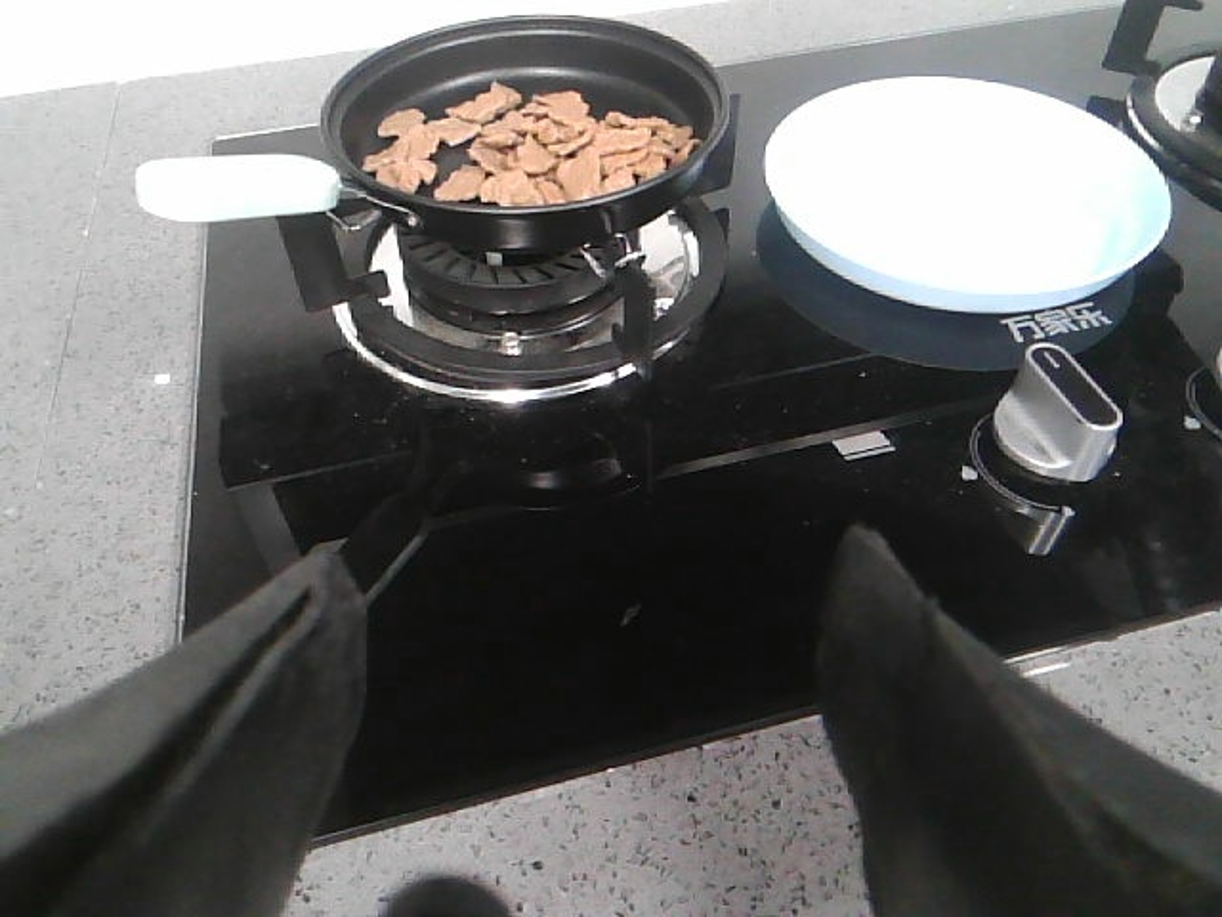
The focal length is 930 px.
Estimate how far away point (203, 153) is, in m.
0.537
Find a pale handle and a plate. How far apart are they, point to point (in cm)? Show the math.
Pale handle: pixel (193, 190), depth: about 28.7 cm
Plate: pixel (948, 191), depth: about 47.0 cm
Difference across the image: about 29.8 cm
Depth difference = 47.0 - 28.7 = 18.3 cm
Total distance = sqrt(difference across the image^2 + depth difference^2) = sqrt(29.8^2 + 18.3^2) = 35.0 cm
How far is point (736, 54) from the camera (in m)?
0.609
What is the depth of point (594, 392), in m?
0.387
